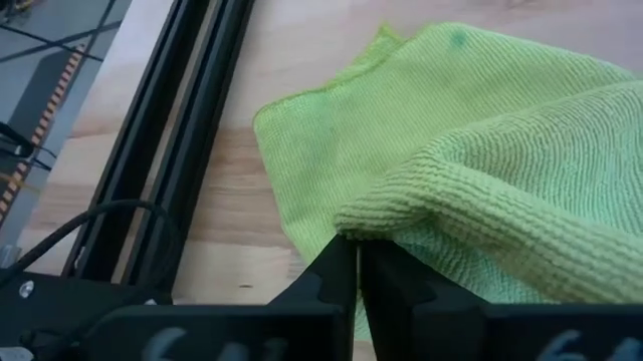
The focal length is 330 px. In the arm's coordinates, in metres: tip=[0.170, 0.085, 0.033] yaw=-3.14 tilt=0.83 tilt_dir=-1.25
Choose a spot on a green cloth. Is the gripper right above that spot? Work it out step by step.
Green cloth: pixel (458, 151)
Where the gripper would land: (354, 240)
Offset right in the image ≈ 0.037 m
Offset up in the image ≈ 0.026 m
Image right, in the arm's axes = (cos(yaw), sin(yaw)) = (cos(-3.14), sin(-3.14)) = (-1.000, -0.002)
Image up, in the arm's axes = (-sin(yaw), cos(yaw)) = (0.002, -1.000)
Move = offset right · image right + offset up · image up = 0.037 · (-1.000, -0.002) + 0.026 · (0.002, -1.000) = (-0.037, -0.026) m
New position = tip + move = (0.170, 0.085) + (-0.037, -0.026) = (0.133, 0.059) m
Distance to move = √((-0.037)² + (-0.026)²) = 0.045 m
Lined up (within 0.02 m)? 0.045 ≥ 0.02, so no
